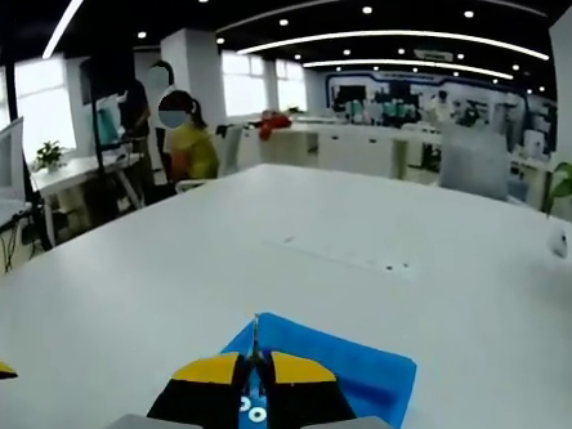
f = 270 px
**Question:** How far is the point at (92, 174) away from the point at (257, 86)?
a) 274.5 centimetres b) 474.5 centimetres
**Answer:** b

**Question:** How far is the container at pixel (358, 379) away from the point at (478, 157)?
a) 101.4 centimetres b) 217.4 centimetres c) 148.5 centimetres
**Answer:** c

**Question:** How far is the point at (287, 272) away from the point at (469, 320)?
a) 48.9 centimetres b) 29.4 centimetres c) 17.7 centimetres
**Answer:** b

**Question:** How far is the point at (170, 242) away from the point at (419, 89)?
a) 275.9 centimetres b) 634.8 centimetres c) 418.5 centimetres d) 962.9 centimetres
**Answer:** b

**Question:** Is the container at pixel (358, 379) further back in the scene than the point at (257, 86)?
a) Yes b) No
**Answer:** b

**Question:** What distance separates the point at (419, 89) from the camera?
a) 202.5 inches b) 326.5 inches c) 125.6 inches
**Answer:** a

